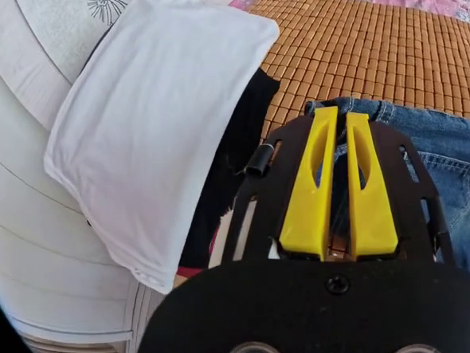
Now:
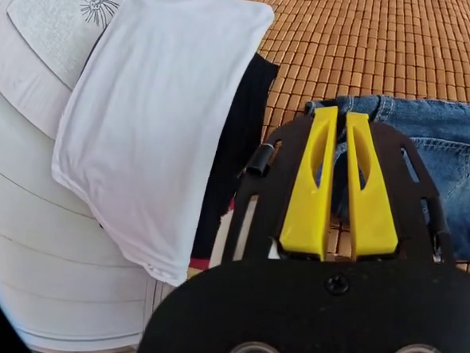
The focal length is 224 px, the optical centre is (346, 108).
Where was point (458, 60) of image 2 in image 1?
[457, 85]
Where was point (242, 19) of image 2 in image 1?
[248, 32]
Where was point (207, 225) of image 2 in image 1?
[197, 236]
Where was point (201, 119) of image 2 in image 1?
[200, 130]
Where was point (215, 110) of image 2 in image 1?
[214, 121]
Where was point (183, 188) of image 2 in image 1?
[176, 196]
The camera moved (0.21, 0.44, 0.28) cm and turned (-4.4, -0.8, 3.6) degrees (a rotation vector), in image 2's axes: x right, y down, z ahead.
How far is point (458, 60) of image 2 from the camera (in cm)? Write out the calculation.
Match in image 1: (457, 85)
Lens distortion: too large to triangulate
Depth by eye ≈ 55.6 cm
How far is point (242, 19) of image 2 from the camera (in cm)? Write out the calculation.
Match in image 1: (248, 32)
Lens distortion: too large to triangulate
Depth by eye ≈ 25.5 cm
